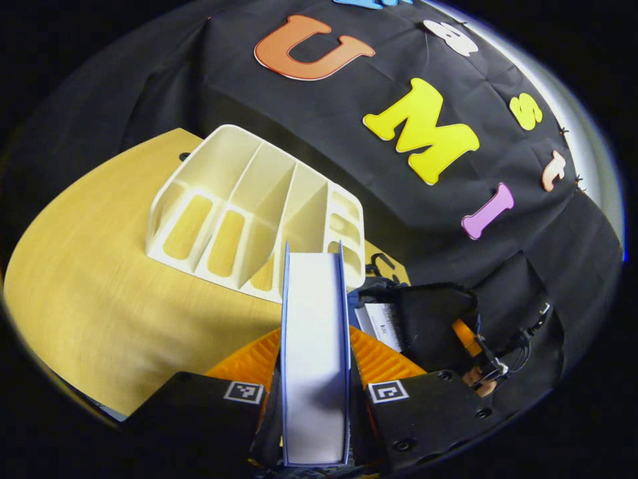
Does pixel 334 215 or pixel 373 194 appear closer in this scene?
pixel 334 215

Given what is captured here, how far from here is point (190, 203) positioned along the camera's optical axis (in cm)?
35.4

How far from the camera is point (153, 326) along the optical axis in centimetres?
19.0

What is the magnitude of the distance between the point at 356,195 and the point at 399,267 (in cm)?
43.5

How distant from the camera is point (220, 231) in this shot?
367mm

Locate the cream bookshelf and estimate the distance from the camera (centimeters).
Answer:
(254, 213), 44.4 centimeters

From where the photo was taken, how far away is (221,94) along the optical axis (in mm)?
400

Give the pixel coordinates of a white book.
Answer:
(384,326)

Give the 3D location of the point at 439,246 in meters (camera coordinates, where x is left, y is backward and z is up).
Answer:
(-0.541, -0.833, -0.034)

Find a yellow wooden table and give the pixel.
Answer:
(102, 313)

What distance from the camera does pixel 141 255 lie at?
23.8 cm

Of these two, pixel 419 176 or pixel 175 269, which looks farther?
pixel 419 176

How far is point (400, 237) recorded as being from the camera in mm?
802

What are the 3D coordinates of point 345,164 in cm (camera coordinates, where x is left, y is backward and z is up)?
(-8.2, -59.4, 25.6)

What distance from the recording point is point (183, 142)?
1.466 ft

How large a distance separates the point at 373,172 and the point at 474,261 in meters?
0.648

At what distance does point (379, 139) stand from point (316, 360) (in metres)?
0.629

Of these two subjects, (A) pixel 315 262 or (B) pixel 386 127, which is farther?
(B) pixel 386 127

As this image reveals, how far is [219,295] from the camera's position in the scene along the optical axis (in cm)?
29.2

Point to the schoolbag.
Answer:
(430, 319)

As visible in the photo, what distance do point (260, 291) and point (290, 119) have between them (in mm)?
496
